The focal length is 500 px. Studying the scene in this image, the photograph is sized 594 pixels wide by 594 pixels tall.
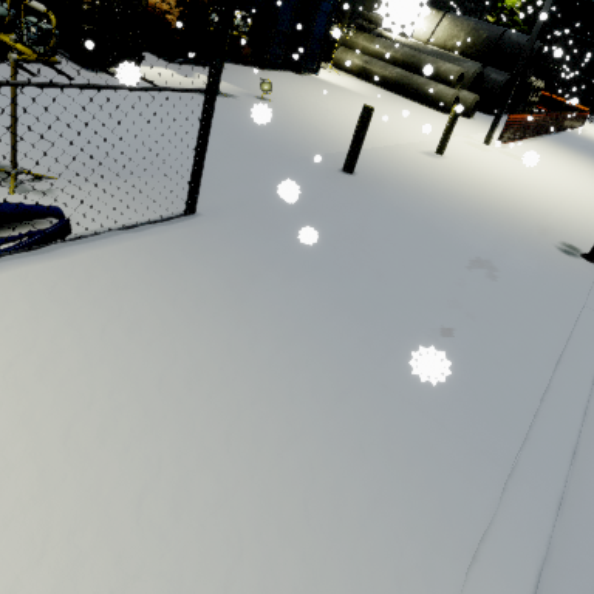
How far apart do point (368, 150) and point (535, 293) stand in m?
5.11

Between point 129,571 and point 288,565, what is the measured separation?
76cm

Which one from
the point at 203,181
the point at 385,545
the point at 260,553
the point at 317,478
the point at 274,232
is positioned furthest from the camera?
the point at 203,181

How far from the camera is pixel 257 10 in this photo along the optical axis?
14.8 metres

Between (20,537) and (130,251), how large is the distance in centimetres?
268

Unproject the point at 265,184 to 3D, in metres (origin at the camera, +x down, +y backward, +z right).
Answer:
(-1.61, -6.94, -0.43)

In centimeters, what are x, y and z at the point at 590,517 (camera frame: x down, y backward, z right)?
(161, -366, 218)

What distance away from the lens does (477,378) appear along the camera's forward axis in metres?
4.41

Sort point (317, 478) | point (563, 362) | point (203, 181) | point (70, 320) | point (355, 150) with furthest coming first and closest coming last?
point (355, 150) > point (203, 181) > point (563, 362) > point (70, 320) > point (317, 478)

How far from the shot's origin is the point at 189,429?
3.23 m

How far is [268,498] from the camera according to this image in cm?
297

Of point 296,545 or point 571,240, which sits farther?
point 571,240

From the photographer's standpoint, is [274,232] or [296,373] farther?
[274,232]

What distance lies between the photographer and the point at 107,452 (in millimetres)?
2970

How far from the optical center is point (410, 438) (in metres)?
3.61

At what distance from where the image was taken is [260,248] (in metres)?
5.36

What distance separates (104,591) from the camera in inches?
94.7

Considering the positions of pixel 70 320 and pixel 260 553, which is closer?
pixel 260 553

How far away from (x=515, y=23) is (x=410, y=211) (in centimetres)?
4986

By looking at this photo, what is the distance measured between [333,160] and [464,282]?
3.94 metres

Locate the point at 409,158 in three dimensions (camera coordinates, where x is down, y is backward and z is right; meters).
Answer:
(-3.06, -10.44, 2.47)

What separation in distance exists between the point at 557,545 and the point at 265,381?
7.51 feet

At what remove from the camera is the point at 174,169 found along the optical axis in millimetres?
6925
